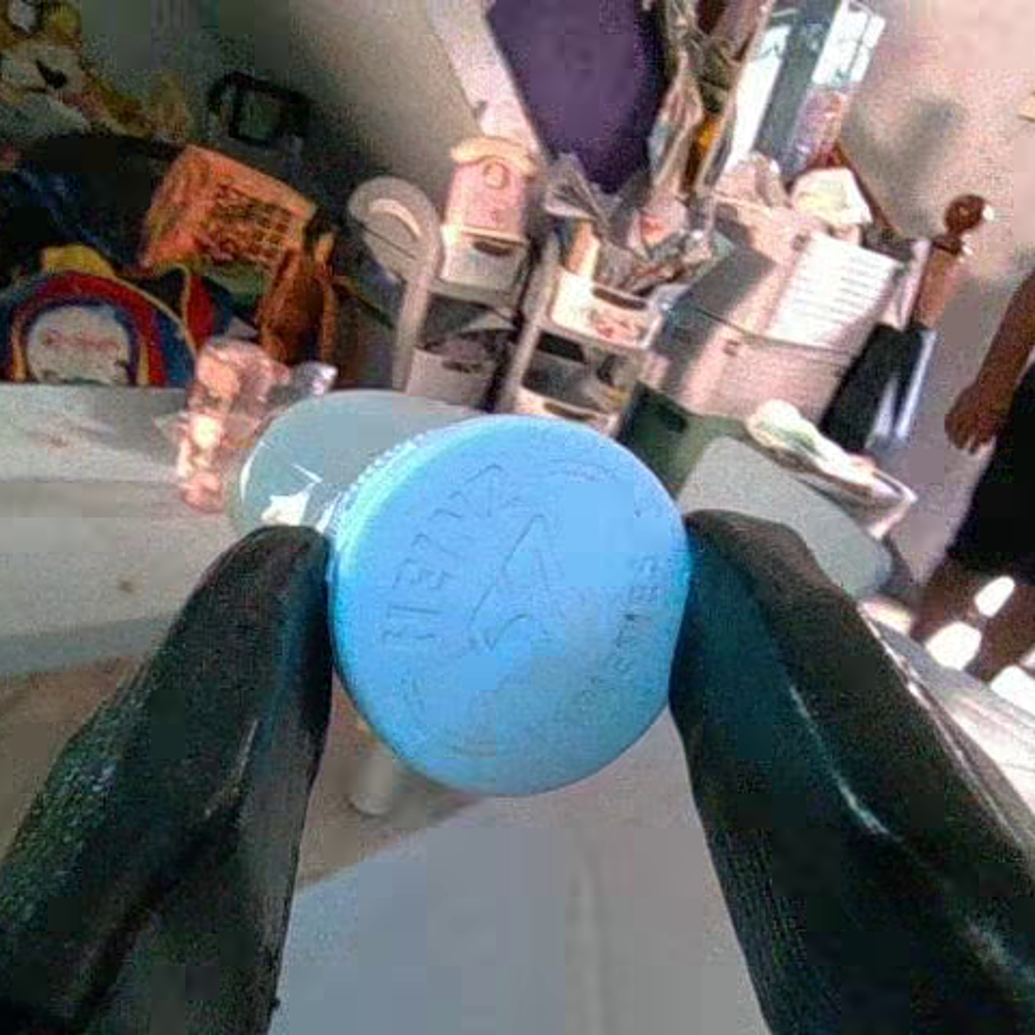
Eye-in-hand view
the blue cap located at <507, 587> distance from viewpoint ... 88 millimeters
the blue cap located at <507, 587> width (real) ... 37 millimeters
